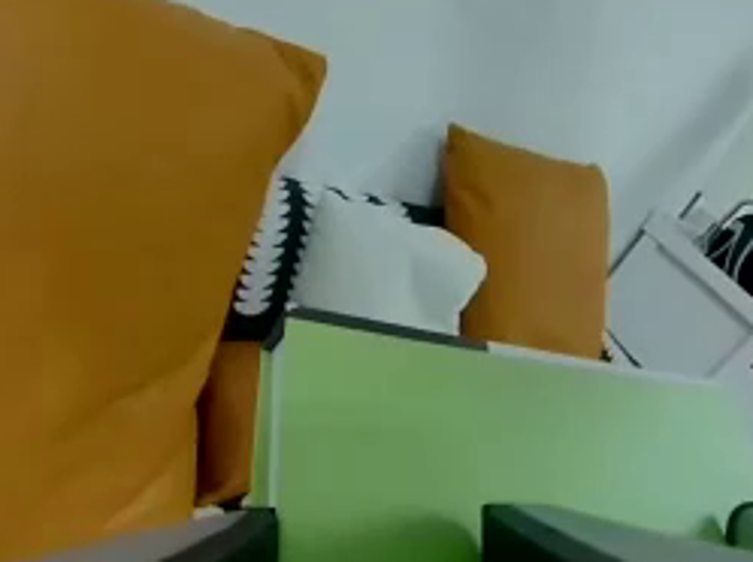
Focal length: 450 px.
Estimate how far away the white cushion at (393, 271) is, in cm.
57.3
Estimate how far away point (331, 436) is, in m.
0.114
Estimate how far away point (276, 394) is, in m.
0.116
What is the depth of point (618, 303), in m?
1.247
